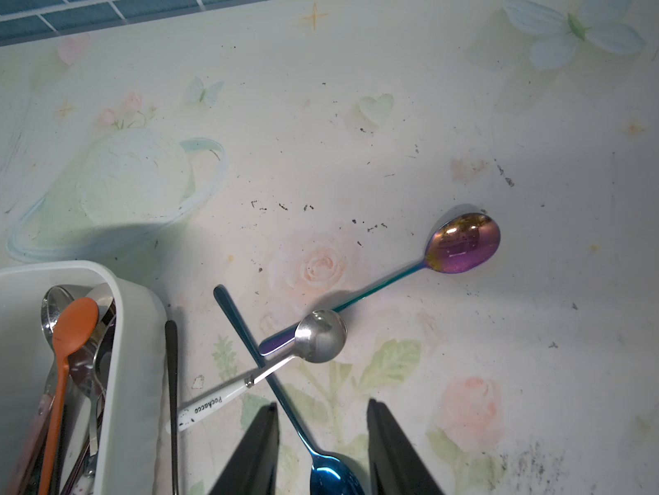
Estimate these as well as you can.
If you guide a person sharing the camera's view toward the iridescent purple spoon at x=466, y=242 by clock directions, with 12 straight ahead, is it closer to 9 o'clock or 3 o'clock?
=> 3 o'clock
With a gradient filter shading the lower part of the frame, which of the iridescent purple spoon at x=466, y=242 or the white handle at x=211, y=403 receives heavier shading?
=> the white handle
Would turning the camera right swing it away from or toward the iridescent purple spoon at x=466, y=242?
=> toward
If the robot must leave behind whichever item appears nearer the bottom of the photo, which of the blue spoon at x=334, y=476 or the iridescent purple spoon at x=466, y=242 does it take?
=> the iridescent purple spoon
